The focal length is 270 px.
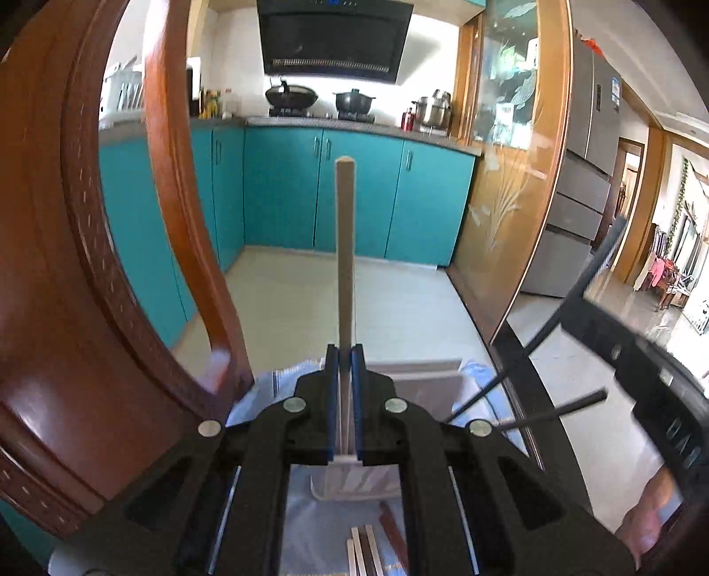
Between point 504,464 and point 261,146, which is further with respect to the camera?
point 261,146

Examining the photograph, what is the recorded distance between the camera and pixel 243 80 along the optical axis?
1403mm

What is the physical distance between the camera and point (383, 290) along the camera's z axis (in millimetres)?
1397

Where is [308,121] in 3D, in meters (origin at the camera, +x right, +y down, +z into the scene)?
(-0.172, -0.831, 1.188)

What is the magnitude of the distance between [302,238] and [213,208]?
59.3 centimetres

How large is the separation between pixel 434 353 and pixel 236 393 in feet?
3.004

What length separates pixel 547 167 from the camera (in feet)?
2.386

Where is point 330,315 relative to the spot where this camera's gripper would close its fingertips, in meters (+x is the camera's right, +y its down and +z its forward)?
(-0.052, 0.094, 1.047)

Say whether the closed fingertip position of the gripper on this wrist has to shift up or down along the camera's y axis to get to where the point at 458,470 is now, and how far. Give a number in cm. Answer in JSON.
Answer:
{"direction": "down", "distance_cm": 1.9}

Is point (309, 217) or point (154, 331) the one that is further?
point (309, 217)

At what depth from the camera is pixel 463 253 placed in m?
1.483

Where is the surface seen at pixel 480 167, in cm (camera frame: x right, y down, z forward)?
(77.1, -66.5, 128.8)

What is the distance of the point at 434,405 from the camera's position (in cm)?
22.0

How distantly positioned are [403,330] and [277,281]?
2.141 ft

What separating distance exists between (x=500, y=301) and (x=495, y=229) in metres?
0.346

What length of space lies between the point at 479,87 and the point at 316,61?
1040mm

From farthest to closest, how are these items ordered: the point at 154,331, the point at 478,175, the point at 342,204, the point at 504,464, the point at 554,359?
the point at 478,175 > the point at 554,359 > the point at 154,331 > the point at 342,204 > the point at 504,464

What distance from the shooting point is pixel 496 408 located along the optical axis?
333 millimetres

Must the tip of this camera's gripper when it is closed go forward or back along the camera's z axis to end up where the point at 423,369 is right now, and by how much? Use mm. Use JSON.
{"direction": "forward", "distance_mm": 83}

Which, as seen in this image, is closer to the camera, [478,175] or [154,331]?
[154,331]

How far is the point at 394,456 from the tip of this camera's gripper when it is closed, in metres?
0.068

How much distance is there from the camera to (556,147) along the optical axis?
0.649 m

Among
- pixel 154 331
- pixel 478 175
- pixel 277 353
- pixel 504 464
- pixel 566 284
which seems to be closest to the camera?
pixel 504 464

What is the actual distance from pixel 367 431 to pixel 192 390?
0.634 ft

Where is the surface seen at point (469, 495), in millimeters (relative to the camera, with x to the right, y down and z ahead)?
(33, 55, 50)

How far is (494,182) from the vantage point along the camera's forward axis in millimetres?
1138

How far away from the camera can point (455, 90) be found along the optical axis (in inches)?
56.43
